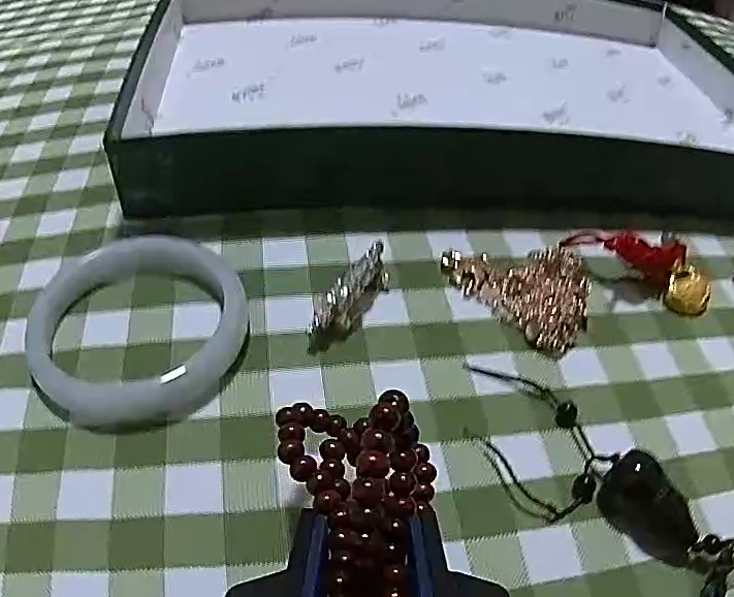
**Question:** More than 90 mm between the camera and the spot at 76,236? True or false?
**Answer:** true

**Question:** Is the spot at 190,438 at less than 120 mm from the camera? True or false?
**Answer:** false

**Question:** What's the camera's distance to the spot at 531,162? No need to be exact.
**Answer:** 227 mm

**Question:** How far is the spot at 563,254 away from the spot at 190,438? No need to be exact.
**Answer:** 143 mm

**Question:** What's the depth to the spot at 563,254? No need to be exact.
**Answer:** 223 mm

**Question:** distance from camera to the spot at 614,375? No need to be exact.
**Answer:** 188 mm

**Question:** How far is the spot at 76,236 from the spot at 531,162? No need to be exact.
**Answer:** 168 mm

